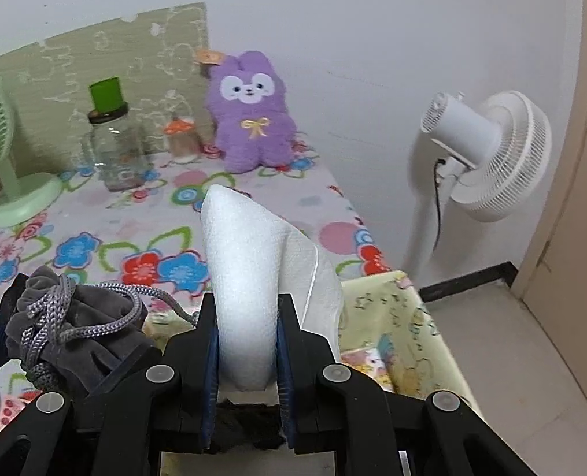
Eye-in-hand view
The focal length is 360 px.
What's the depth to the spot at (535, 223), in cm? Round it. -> About 109 cm from the camera.
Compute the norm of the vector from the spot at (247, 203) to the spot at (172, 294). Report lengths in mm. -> roughly 286 mm
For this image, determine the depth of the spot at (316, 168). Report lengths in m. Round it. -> About 0.58 m from the camera.
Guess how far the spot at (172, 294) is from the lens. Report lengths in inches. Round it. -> The depth is 15 in.
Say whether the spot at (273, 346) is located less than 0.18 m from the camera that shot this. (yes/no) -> yes
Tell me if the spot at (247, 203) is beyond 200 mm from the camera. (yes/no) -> no
